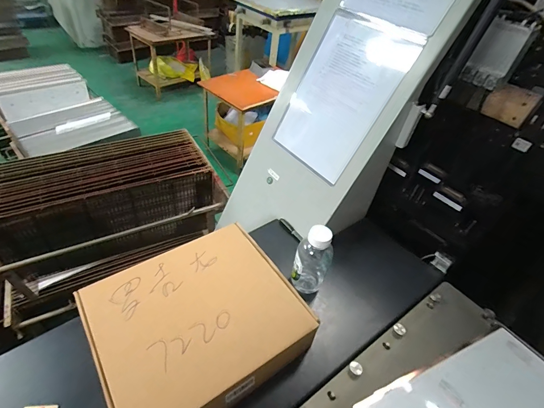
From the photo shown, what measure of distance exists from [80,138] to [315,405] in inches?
50.75

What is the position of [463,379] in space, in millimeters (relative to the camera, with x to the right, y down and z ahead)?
(311, 288, 547)

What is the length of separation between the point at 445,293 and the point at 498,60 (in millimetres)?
450

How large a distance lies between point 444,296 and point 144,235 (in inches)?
32.80

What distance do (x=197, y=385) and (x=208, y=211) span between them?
60.7 centimetres

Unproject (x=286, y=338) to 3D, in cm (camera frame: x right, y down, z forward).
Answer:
(2.1, 20.9, 49.4)

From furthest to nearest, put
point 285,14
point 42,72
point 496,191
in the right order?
point 285,14 → point 42,72 → point 496,191

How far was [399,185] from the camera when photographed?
845mm

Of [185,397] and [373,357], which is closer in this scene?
[185,397]

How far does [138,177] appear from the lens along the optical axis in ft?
2.967

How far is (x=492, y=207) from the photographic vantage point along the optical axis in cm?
75.1

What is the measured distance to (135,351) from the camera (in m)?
0.451

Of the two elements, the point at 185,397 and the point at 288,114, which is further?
the point at 288,114

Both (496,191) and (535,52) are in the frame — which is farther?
(496,191)

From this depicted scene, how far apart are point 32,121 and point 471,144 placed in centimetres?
166.2

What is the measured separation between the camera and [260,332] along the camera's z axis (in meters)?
0.497

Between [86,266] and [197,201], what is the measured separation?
0.402 m

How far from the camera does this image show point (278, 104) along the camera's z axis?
31.34 inches

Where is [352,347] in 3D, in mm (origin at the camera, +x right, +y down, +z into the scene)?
(143, 260, 587)

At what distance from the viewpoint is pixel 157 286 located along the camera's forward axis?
53.2cm

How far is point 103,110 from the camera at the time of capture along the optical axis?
1.371 metres

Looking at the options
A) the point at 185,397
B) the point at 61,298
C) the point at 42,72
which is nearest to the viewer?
the point at 185,397

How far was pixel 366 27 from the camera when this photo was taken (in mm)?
644
